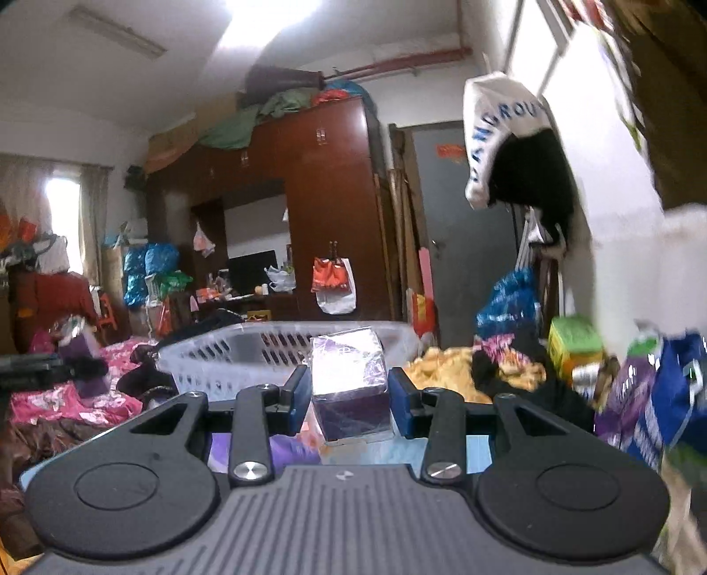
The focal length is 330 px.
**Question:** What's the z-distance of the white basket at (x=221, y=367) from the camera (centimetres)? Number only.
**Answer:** 30.2

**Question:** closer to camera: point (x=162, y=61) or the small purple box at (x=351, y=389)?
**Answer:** small purple box at (x=351, y=389)

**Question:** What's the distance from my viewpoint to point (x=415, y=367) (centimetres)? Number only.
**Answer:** 127.8

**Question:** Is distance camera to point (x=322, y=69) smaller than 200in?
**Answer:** Yes

